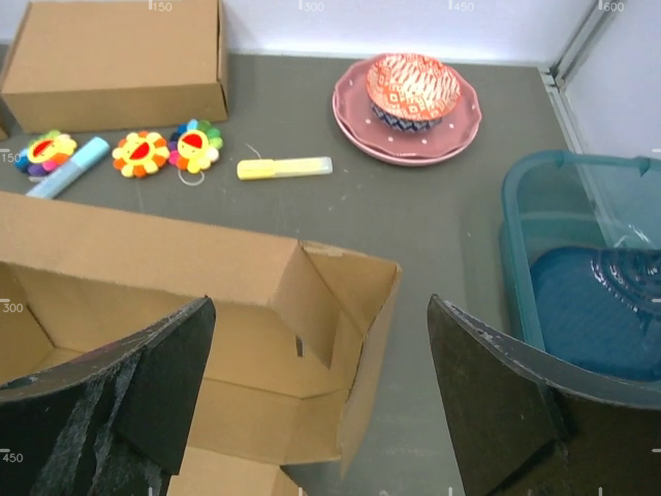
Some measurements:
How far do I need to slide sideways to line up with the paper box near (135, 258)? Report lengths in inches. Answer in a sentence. I'd say 4.5 inches to the left.
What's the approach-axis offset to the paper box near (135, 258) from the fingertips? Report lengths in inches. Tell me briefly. Something like 2.9 inches.
